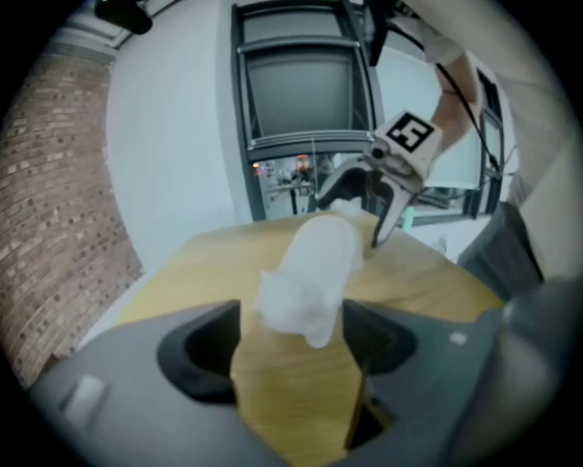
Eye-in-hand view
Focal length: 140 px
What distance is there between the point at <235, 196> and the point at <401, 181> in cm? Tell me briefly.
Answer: 74.0 cm
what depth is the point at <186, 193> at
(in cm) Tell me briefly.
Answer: About 65.7 cm.
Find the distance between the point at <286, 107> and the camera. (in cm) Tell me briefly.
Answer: Looks like 88.1 cm.
